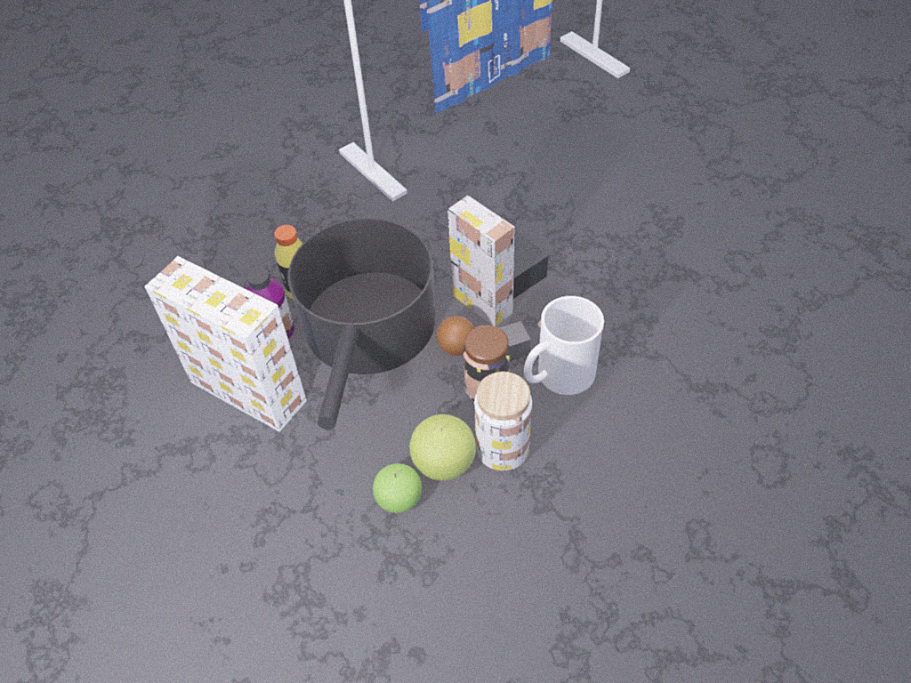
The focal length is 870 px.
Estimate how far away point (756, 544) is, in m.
1.05
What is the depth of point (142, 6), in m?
1.84
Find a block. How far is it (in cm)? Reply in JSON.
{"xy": [517, 341], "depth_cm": 120.7}
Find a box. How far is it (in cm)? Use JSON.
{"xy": [481, 260], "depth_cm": 118.3}
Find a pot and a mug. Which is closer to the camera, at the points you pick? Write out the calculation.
Pot: pixel (362, 291), depth: about 131.7 cm
Mug: pixel (564, 357), depth: about 112.8 cm
Depths: 112.8 < 131.7
Closer to the camera: mug
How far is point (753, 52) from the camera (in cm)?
166.0
